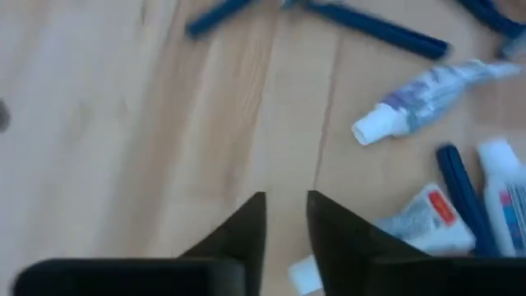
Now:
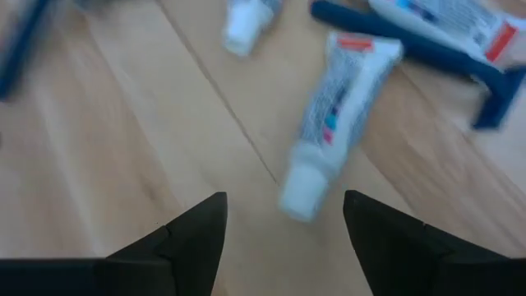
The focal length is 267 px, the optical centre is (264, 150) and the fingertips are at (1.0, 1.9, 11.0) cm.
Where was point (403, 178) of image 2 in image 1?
out of view
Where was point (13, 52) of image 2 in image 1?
[223, 5]
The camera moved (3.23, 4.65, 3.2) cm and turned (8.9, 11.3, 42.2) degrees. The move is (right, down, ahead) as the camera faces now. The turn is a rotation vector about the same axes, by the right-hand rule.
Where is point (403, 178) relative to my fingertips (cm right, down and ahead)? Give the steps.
Same point in image 1: out of view, so can't triangulate
Estimated depth ≈ 12.6 cm
Right of the camera = (x - centre x) × depth / focal length = (403 - 264) × 12.6 / 267 = 6.6 cm
Down from the camera = (y - centre y) × depth / focal length = (178 - 150) × 12.6 / 267 = 1.3 cm
From the fingertips = (right, down, depth) - fingertips = (6.6, 1.3, 12.6) - (1.0, 1.9, 11.0) = (5.6, -0.6, 1.6) cm
Between the fingers? no
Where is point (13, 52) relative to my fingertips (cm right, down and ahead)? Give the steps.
Same point in image 1: (223, 5)
Lens distortion: small
With the camera's turn undone = (223, 5) rotated by (-8.9, -11.3, -42.2) degrees = (98, 126)
Shift in x = 98 - 13 = 85 px
Pixels from centre = 98 - 264 = -166 px
Depth = (focal length × move right - pixels from centre × move ahead) / shift = (267 × 3.23 - (-166) × 3.2) / 85 = (862.41 - (-531.2)) / 85 = 1393.61 / 85 = 16.4 cm
Right of the camera ≈ -15.6 cm
Down from the camera ≈ -6.1 cm
From the fingertips = (right, down, depth) - fingertips = (-15.6, -6.1, 16.4) - (1.0, 1.9, 11.0) = (-16.6, -8.0, 5.4) cm
Between the fingers? no
